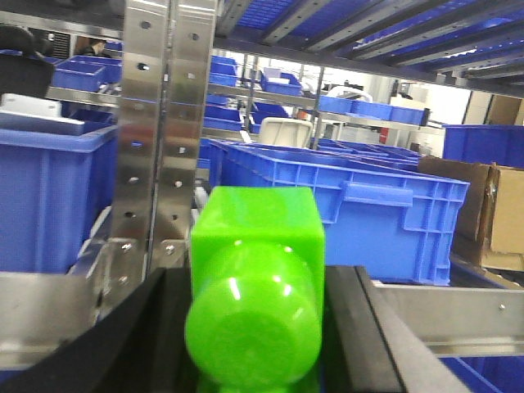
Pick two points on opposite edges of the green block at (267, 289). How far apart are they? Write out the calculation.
Actual size ≈ 2.9 cm
Edge pixels: (192, 289), (324, 290)
Size in the image = √((324 - 192)² + (290 - 289)²) = 132 px
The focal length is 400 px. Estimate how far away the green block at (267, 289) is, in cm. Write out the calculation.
Depth = focal length × actual size / size in the image = 400 × 2.9 / 132 = 8.8 cm
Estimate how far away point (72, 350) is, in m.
0.075
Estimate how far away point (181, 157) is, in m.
0.549
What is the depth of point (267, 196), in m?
0.109
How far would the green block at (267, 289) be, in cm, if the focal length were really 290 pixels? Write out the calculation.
Depth = focal length × actual size / size in the image = 290 × 2.9 / 132 = 6.4 cm
